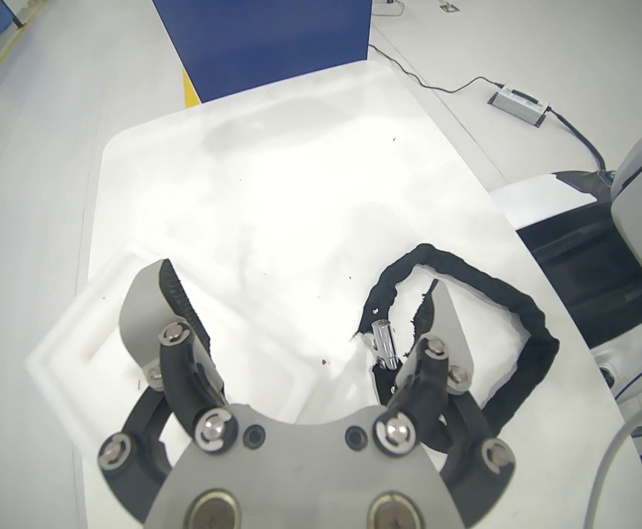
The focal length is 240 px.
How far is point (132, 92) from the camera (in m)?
1.533
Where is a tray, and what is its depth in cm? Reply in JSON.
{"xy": [74, 345], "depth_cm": 27.3}
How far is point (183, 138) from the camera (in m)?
0.441
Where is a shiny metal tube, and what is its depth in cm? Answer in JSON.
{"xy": [384, 343], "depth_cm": 24.4}
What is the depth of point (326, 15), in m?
0.447
